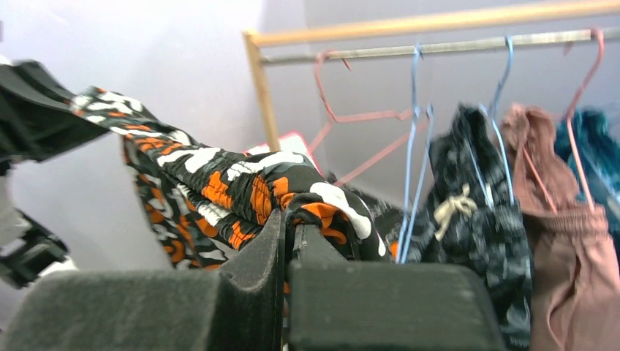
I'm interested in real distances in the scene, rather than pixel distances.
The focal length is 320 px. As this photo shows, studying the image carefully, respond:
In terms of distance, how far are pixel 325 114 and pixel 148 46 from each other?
59.2cm

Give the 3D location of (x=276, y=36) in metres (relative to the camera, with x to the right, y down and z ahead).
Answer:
(-0.050, -0.207, 0.461)

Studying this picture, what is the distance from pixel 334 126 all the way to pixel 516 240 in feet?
2.663

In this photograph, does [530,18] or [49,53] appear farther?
[49,53]

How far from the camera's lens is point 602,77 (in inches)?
21.33

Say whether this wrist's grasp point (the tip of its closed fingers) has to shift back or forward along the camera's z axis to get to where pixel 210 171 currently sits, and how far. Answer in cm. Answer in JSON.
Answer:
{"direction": "forward", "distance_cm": 3.7}

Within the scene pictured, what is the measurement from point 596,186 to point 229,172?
21.63 inches

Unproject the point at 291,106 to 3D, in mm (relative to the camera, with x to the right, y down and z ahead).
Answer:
(-64, -241, 1056)

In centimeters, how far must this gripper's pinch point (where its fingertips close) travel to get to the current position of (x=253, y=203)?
2.3

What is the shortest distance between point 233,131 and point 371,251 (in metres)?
0.861

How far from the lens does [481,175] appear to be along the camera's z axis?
52.8 cm

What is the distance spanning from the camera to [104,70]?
695 millimetres

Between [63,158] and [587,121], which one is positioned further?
[63,158]

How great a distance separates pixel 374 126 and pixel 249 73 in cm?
40.6

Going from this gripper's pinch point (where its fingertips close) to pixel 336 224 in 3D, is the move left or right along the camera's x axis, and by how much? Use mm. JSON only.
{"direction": "right", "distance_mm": 19}

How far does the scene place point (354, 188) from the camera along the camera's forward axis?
1155 millimetres

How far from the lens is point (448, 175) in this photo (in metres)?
0.613

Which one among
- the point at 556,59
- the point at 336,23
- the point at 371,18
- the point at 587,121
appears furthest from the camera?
the point at 336,23

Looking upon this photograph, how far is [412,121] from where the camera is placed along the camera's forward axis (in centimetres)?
86.9

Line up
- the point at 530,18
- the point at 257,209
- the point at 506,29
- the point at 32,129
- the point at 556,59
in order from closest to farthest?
the point at 257,209
the point at 32,129
the point at 530,18
the point at 506,29
the point at 556,59

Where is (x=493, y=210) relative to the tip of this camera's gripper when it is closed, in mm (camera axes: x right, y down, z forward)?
(235, 21, 242)

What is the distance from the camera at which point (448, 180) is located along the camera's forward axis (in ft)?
2.008

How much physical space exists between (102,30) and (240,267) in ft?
2.638

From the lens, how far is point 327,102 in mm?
1089

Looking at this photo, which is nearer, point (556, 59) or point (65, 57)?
point (556, 59)

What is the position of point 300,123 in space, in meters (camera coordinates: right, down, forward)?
(-0.034, -0.191, 1.108)

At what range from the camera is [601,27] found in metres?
0.375
